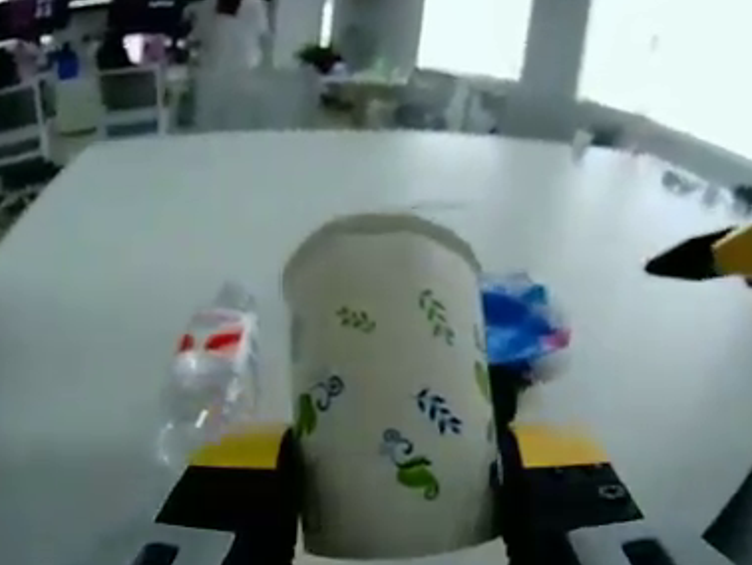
Is the paper cup at (x=380, y=289) more than 0.08 m wide, edge to edge? Format: JSON -> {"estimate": false}
